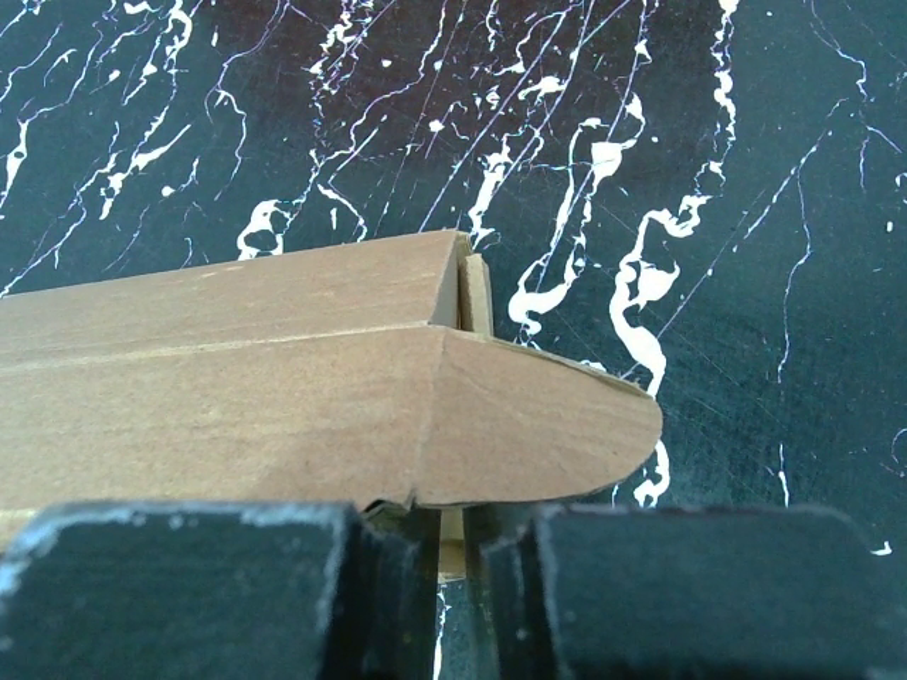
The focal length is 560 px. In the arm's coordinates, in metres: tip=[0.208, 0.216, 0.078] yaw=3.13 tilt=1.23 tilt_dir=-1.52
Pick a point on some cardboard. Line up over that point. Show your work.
Cardboard: pixel (309, 374)
Where the gripper would land: (452, 418)
Offset right in the picture: about -0.013 m
Offset up in the picture: about -0.005 m (measured in the arm's xy plane; from this camera angle, the point appears above the landing spot)
Picture right, in the arm's axes = (cos(yaw), sin(yaw)) = (cos(3.13), sin(3.13)) = (-1.000, 0.012)
Picture up, in the arm's axes = (-sin(yaw), cos(yaw)) = (-0.012, -1.000)
Move = offset right * picture right + offset up * picture up = -0.013 * (-1.000, 0.012) + (-0.005) * (-0.012, -1.000) = (0.013, 0.005) m
New position = tip + move = (0.208, 0.216) + (0.013, 0.005) = (0.221, 0.221) m
Distance to move = sqrt(0.013^2 + 0.005^2) = 0.014 m
Lined up before the move (within 0.02 m)? 0.014 < 0.02, so yes
